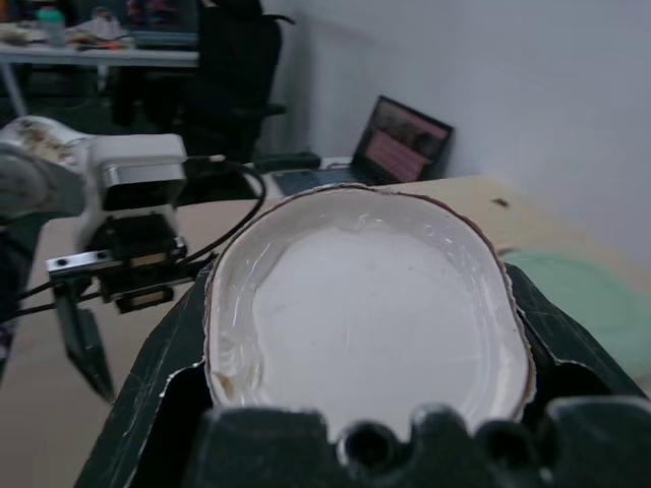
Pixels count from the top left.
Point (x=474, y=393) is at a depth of 7 centimeters.
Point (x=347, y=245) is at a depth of 9 centimeters.
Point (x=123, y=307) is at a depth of 27 centimeters.
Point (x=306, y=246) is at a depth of 8 centimeters.
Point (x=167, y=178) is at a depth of 23 centimeters.
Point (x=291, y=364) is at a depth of 7 centimeters.
